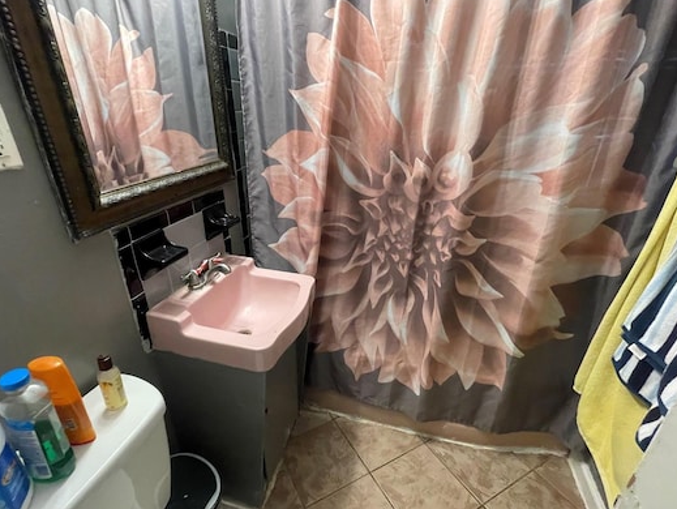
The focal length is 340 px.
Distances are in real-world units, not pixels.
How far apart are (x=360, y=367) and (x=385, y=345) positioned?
0.54 ft

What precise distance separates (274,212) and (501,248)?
2.73 ft

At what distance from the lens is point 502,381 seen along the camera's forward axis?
136 centimetres

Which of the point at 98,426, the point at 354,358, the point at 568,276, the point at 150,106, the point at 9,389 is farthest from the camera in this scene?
the point at 354,358

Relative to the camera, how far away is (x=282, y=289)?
128cm

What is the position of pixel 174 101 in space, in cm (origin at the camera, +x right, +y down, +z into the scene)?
(-53, -49, 103)

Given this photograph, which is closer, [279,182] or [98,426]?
[98,426]

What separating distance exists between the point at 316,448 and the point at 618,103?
1611 mm

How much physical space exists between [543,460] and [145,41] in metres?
2.14

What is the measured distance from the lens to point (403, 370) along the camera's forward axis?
146cm

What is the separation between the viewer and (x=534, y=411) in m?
1.43

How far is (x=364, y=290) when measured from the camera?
4.56 feet

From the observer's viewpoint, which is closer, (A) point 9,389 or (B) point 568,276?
(A) point 9,389

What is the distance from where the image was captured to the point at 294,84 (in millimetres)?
1143

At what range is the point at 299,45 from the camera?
3.60ft

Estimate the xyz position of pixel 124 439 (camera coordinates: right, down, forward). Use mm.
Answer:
(-437, 375, 635)

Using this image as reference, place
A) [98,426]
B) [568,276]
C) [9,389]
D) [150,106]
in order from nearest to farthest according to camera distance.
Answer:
[9,389]
[98,426]
[150,106]
[568,276]

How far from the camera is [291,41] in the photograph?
3.60ft

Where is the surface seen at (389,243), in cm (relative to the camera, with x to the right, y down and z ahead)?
(18, -4, 129)

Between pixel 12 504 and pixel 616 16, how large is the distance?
1.60 m

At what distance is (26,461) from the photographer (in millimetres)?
516

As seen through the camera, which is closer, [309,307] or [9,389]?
[9,389]

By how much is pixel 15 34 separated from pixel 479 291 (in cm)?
140
